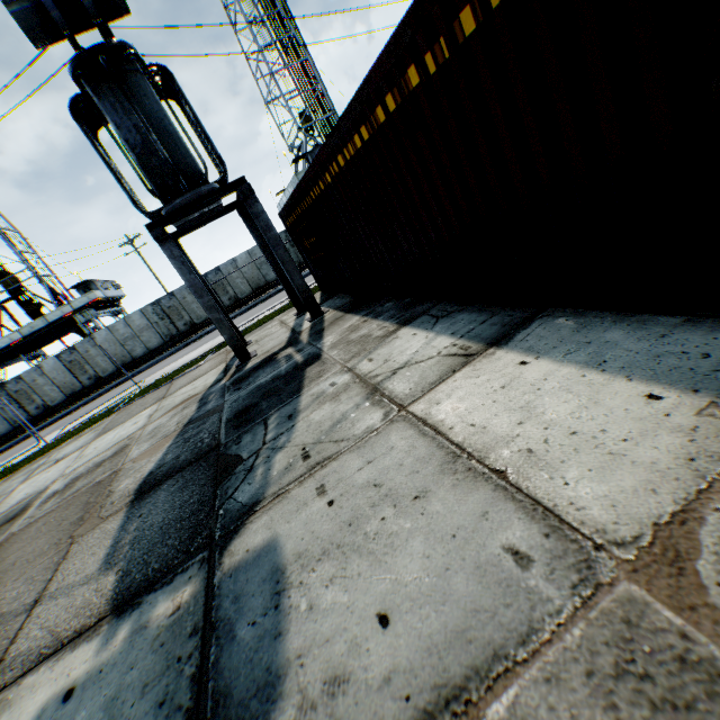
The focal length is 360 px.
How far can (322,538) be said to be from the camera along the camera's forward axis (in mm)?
2439

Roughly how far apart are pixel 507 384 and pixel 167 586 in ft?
10.3

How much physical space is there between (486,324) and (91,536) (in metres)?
5.31

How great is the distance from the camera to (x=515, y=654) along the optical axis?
140 cm

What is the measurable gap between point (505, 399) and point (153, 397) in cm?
1120

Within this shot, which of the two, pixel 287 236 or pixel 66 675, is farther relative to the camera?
pixel 287 236

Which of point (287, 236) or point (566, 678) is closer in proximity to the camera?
point (566, 678)

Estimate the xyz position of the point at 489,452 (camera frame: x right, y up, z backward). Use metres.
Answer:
(0.86, -0.61, -2.37)

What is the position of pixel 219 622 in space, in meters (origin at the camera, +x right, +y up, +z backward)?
(-0.87, -1.64, -2.24)

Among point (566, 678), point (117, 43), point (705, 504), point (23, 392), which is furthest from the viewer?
point (23, 392)

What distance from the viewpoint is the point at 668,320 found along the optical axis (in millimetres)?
2641

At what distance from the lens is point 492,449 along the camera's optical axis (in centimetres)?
239

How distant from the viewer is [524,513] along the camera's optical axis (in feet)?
6.18

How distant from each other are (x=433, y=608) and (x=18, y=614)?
4364mm

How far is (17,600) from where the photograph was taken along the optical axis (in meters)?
3.83

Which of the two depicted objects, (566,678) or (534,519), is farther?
(534,519)

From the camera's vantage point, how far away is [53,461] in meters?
9.91

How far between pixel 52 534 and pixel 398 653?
5.74 meters

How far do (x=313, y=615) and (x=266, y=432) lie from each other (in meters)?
2.71

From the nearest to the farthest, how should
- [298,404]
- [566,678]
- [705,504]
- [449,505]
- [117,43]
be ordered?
[566,678] < [705,504] < [449,505] < [298,404] < [117,43]

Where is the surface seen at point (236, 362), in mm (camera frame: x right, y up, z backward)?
(-3122, -71, -9125)

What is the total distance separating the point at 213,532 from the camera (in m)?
3.14

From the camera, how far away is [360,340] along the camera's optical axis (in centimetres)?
586
